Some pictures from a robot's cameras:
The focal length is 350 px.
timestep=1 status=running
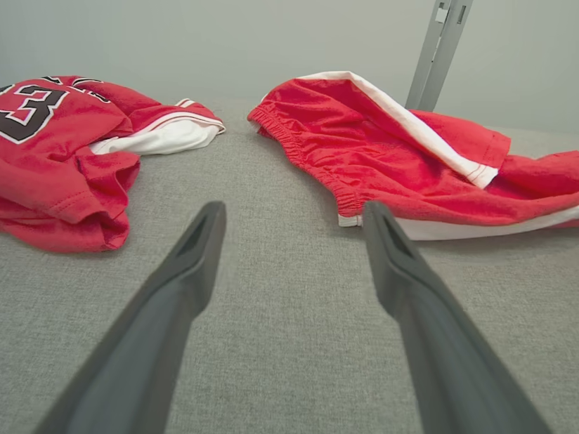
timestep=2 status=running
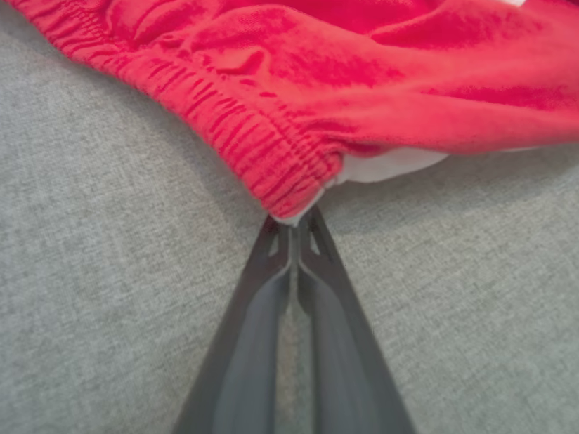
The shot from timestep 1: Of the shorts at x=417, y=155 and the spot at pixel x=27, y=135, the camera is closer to the spot at pixel x=27, y=135.
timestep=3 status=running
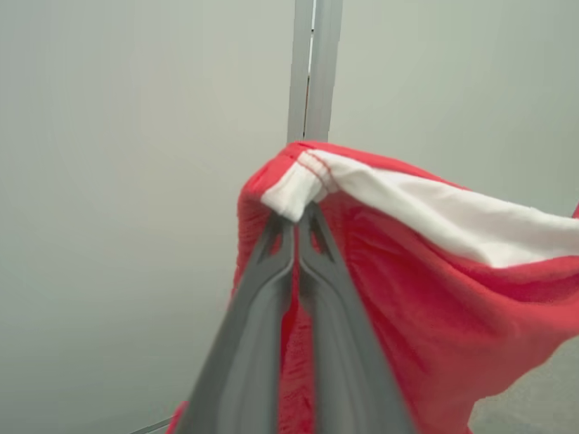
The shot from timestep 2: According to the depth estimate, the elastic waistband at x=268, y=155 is 9 centimetres from the camera.
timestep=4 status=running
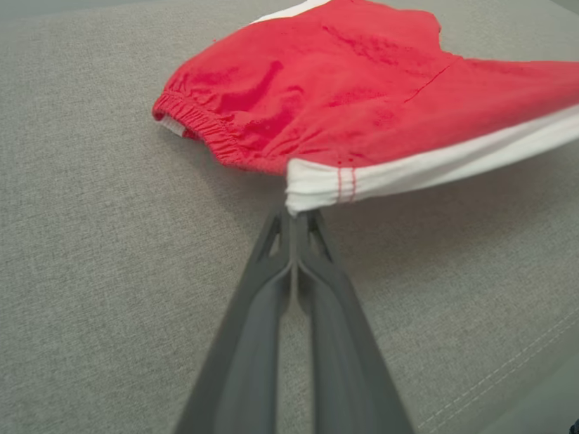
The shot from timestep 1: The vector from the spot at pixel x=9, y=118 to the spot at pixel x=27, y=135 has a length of 2 centimetres.
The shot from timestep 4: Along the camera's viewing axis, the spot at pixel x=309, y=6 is 35 centimetres out.
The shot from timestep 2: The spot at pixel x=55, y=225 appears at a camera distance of 10 centimetres.
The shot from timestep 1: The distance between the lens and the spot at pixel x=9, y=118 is 27 centimetres.
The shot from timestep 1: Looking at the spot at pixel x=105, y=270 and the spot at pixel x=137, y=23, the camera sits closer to the spot at pixel x=105, y=270.
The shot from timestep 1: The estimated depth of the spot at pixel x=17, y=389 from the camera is 18 centimetres.
